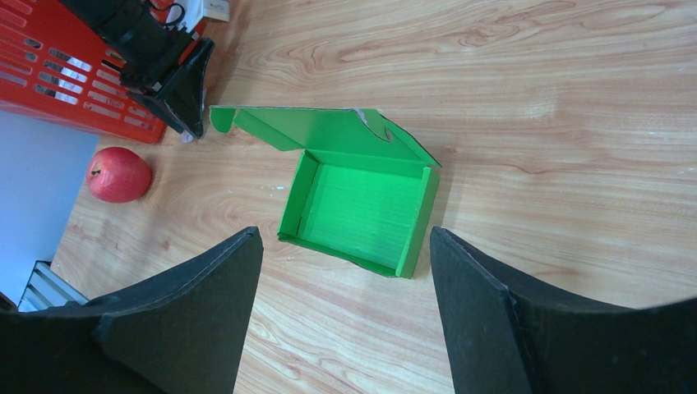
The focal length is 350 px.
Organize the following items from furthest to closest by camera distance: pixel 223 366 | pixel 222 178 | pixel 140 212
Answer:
pixel 140 212, pixel 222 178, pixel 223 366

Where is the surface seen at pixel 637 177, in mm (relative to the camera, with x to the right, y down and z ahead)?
(171, -10, 204)

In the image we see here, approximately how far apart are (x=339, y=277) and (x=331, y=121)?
13.9 cm

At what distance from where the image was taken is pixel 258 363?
12.55 inches

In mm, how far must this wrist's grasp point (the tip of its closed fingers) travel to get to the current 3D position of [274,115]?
116

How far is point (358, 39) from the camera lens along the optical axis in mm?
361

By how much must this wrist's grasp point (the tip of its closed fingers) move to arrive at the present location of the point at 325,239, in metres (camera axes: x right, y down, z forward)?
(-0.011, 0.021, 0.165)

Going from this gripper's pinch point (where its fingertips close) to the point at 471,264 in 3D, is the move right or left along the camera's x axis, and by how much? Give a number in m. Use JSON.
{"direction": "right", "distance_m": 0.041}

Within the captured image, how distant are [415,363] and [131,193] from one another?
443 millimetres

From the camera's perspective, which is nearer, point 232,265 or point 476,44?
point 232,265

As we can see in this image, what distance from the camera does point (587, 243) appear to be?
0.686 feet

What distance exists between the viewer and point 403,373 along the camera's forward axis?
24.7 cm

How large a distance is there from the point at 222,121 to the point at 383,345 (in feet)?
0.671

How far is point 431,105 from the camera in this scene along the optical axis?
29.3 cm

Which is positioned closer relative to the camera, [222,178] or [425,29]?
[425,29]

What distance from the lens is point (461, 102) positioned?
0.278 metres

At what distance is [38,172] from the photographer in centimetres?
65.0

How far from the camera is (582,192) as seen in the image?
0.217 meters

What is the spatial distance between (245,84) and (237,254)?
38.1cm

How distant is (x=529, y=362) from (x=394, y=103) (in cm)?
27.3

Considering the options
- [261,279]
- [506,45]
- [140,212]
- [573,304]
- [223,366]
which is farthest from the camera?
[140,212]

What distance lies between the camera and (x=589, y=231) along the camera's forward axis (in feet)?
0.689

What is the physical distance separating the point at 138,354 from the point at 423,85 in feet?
0.946

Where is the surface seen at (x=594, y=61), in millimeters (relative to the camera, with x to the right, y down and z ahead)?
(167, -90, 233)

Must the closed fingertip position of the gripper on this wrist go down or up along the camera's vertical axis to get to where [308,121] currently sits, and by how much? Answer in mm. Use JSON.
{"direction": "up", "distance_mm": 66}

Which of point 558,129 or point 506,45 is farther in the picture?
point 506,45

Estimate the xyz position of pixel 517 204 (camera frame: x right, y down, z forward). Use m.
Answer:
(0.116, 0.007, 0.236)
